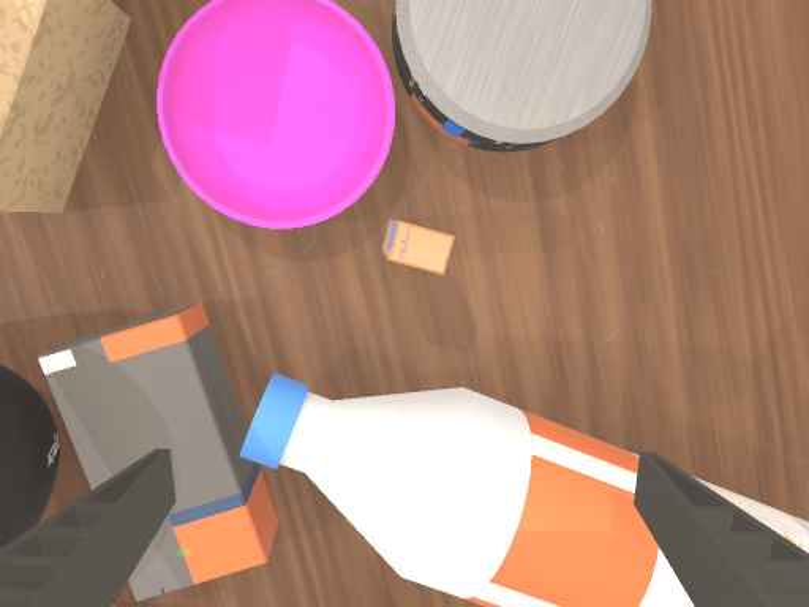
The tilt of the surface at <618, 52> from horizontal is 0°.
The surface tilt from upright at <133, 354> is 90°.
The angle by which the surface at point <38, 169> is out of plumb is 0°.
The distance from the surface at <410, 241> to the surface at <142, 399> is 0.109 metres.
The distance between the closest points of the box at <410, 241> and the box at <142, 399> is 0.073 metres.
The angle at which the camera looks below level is 81°.
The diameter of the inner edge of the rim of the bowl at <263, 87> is 0.076 metres.
